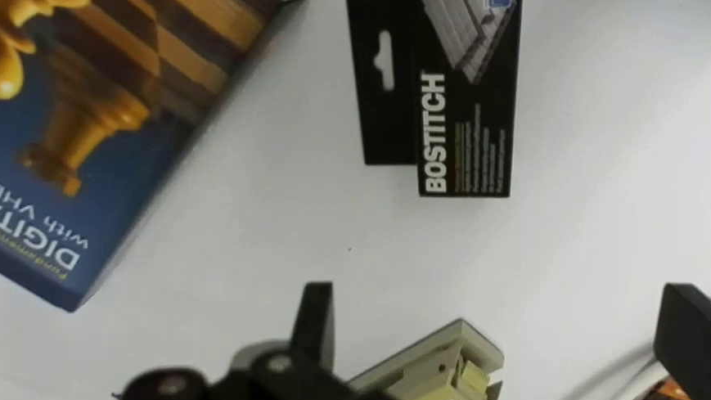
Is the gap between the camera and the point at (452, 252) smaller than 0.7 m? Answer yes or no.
Yes.

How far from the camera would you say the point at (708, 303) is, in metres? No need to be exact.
0.14 m, roughly.

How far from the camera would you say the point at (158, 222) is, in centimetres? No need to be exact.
Somewhere near 36 cm.

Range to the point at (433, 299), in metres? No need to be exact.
I'd estimate 0.35 m.

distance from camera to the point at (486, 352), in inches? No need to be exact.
The point at (486, 352) sits about 14 in away.

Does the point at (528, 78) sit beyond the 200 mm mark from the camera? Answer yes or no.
Yes.

